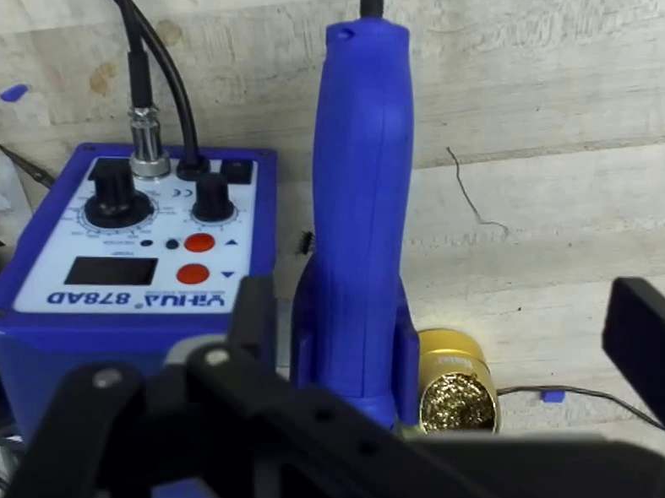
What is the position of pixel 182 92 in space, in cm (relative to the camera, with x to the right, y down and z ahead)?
(-6.8, -7.1, 27.8)

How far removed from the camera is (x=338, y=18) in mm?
285

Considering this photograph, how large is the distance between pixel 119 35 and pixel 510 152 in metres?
0.205

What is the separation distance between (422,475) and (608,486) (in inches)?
1.16

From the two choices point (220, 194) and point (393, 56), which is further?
point (220, 194)

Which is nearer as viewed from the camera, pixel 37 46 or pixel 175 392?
pixel 175 392

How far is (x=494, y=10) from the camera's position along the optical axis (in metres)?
0.287

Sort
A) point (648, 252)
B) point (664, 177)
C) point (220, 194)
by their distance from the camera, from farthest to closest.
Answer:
point (648, 252), point (664, 177), point (220, 194)

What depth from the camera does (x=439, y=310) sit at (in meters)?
0.395

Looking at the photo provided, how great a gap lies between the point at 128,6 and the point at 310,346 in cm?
15.8

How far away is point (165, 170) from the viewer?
0.940ft

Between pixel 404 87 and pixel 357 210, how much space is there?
0.048 metres

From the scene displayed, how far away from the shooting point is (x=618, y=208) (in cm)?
35.7

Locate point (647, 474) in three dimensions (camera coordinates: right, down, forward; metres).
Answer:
(0.045, 0.032, 0.090)

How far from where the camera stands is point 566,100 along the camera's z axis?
0.316 metres

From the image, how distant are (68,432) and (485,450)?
6.3 cm

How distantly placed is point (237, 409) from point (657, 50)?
29.4cm

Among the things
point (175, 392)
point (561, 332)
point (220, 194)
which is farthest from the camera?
point (561, 332)

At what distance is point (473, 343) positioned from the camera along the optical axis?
40.8 centimetres

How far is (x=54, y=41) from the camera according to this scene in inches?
11.15

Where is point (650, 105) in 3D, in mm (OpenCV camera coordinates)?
(163, -74, 320)

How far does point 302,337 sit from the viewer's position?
9.91 inches

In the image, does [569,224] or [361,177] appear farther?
[569,224]
